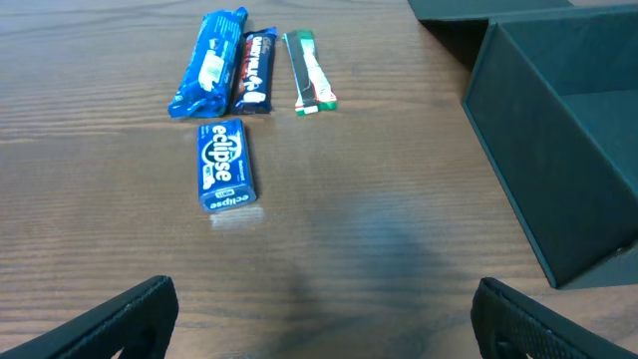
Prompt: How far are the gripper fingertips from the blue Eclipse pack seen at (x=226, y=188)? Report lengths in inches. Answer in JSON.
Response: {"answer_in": 6.2}

